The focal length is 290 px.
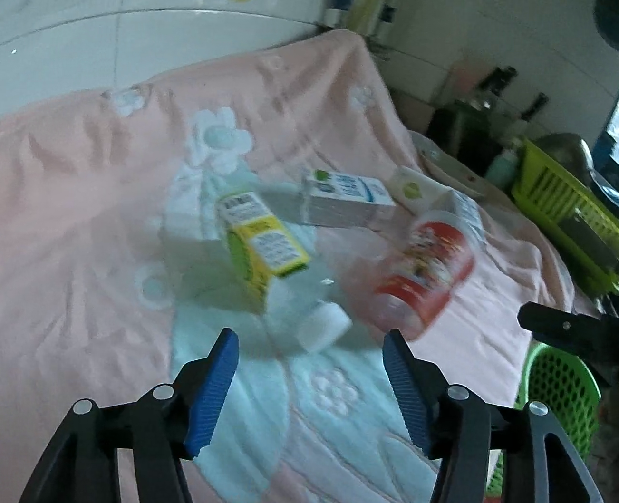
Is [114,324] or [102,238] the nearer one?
[114,324]

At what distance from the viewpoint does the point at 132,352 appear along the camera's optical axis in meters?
0.18

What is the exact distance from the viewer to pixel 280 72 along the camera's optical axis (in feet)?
1.30

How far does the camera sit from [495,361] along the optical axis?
0.25 m

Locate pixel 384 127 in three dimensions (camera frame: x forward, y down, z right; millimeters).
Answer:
(457, -212, 128)

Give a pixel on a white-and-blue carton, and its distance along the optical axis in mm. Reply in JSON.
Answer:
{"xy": [347, 198], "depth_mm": 324}

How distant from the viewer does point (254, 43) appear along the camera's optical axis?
0.36m

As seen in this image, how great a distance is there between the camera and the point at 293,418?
0.601 feet

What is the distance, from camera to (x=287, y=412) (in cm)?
18.6

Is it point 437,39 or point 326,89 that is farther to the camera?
point 437,39

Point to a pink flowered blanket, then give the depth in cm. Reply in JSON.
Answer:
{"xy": [70, 237], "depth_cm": 23.5}

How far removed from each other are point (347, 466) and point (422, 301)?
13.8cm

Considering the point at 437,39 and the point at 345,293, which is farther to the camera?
the point at 437,39

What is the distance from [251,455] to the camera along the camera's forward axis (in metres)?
0.16

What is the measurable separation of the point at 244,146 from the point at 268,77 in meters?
0.12

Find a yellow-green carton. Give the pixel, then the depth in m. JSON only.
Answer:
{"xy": [260, 243], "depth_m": 0.224}

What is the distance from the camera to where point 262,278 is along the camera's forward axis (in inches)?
8.56

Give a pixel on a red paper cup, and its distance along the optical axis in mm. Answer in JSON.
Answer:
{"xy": [422, 276], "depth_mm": 229}

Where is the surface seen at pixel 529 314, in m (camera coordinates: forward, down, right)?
(0.150, 0.040, 0.145)

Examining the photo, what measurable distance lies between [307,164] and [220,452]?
15.08 inches

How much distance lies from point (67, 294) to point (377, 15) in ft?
2.31

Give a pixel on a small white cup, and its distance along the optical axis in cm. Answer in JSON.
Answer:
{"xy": [324, 328], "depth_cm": 20.0}
